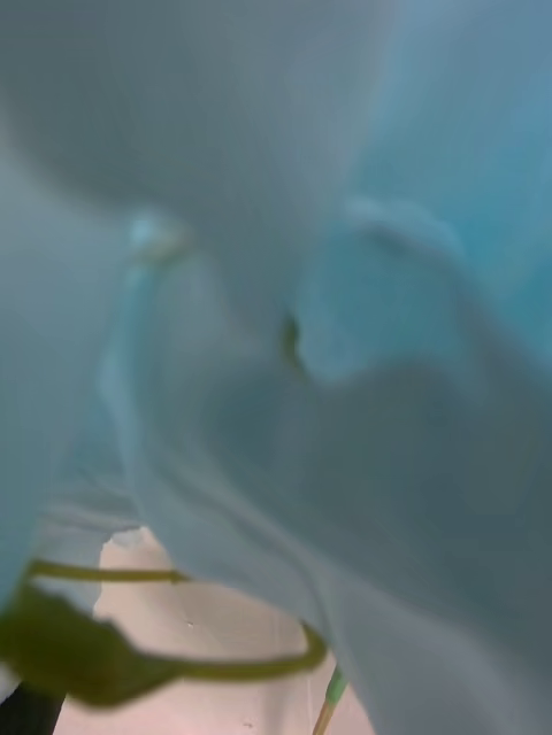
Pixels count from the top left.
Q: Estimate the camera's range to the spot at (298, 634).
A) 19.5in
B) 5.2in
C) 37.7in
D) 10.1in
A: B
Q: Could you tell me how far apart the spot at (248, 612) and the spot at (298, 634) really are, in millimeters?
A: 16mm
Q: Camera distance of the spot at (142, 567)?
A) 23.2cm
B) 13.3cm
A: B
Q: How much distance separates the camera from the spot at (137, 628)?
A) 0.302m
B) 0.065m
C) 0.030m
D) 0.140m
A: D
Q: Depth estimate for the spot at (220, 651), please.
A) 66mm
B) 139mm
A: B
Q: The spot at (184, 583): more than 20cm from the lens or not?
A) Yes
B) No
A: B
